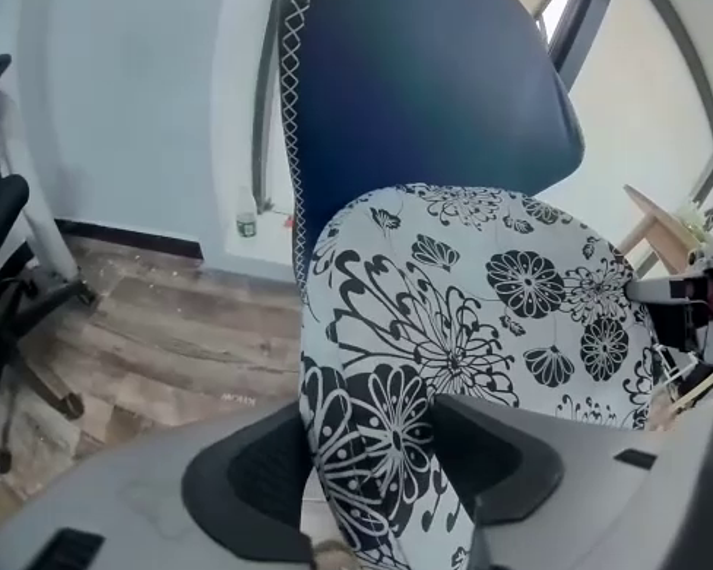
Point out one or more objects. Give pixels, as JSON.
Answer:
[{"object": "cushion", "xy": [490, 297]}]

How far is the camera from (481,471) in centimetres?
5.3

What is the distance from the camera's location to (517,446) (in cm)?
4.3

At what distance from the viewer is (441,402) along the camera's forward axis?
0.076 m

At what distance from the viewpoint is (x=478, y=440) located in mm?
56

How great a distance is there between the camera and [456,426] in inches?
2.58

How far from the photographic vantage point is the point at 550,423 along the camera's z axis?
46 millimetres
